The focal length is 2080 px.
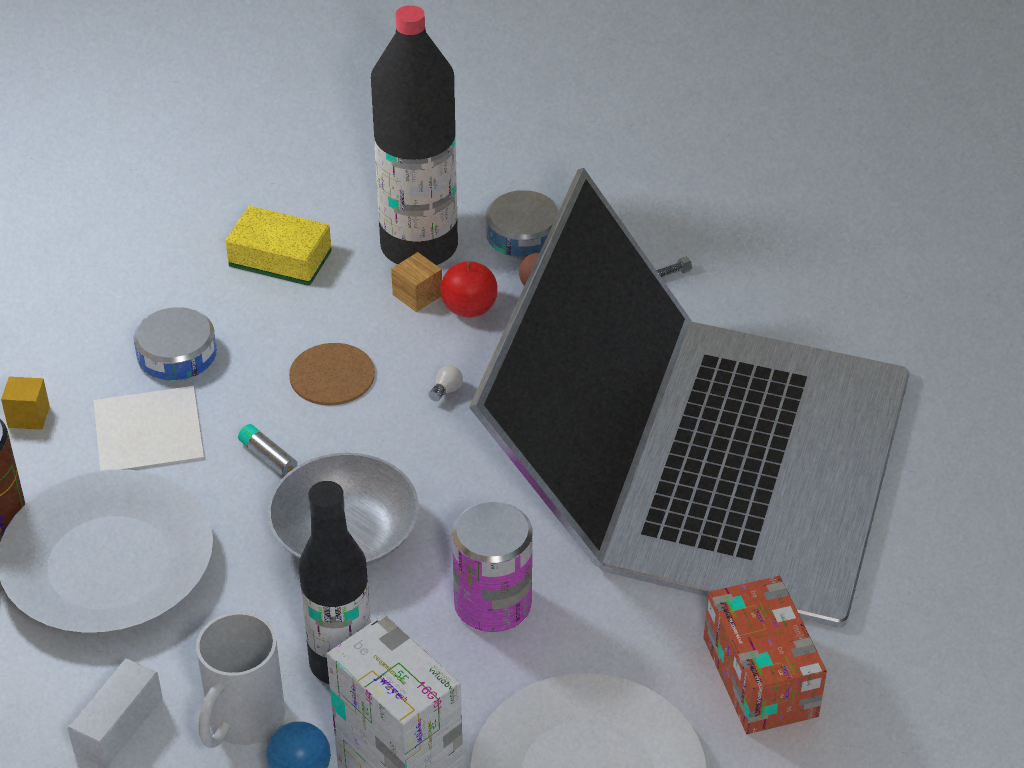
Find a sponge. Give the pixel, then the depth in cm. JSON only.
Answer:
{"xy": [278, 245], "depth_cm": 228.6}

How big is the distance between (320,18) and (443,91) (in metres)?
0.546

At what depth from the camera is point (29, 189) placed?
2.415 m

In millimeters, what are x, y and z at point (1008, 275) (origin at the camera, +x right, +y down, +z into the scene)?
(553, -121, 2312)

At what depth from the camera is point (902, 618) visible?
1.970 metres

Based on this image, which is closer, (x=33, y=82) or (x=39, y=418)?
(x=39, y=418)

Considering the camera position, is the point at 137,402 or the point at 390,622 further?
the point at 137,402

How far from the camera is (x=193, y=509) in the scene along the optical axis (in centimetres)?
203.7

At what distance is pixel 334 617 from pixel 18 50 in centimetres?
109.1

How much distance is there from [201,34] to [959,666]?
4.210 ft

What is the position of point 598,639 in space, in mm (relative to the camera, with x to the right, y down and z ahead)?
(81, 240, 1951)

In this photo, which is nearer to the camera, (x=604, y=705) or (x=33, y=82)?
(x=604, y=705)

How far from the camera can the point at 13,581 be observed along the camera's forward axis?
197.4 cm

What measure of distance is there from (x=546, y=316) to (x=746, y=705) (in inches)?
16.88

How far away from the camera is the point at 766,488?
206.9 cm

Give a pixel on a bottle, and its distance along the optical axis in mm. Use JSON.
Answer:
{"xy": [415, 144], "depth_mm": 2195}

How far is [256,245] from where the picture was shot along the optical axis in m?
2.286

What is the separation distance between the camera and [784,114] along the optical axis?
2517 mm

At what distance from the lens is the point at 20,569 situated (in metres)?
1.991
